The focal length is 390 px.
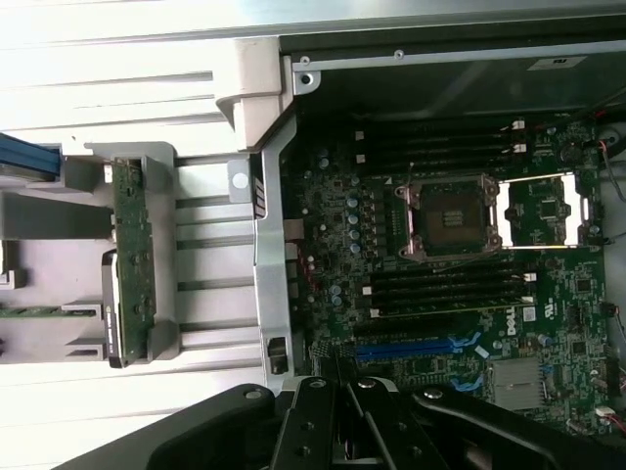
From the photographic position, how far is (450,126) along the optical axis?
349 millimetres

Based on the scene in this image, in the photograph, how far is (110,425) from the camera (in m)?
0.372

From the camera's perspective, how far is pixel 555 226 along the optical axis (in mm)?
356

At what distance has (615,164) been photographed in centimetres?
37.2

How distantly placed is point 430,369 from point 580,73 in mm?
263

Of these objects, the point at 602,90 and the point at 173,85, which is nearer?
the point at 602,90

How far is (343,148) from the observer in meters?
0.349

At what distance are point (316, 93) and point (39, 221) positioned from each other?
20.4cm

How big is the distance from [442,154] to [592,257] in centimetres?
17.3

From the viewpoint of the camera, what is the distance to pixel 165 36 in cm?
36.5

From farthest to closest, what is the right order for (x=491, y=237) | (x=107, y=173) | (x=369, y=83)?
(x=491, y=237) → (x=107, y=173) → (x=369, y=83)

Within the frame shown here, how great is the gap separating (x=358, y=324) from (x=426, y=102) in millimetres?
200

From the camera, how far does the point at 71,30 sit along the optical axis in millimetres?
364

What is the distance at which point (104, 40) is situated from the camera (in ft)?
1.195

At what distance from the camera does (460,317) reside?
1.165ft

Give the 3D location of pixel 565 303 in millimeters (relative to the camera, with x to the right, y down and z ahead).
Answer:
(239, 60, 359)

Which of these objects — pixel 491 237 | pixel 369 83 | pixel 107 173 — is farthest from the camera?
pixel 491 237

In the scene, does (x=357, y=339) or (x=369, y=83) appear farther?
(x=357, y=339)

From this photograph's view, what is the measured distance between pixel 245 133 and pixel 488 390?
32.0 centimetres

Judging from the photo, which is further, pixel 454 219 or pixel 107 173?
pixel 454 219

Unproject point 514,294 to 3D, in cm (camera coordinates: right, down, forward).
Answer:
(18.5, 5.0, 35.0)

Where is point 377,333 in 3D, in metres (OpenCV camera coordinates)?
(0.060, 0.086, 0.354)

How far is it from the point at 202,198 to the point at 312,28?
193mm
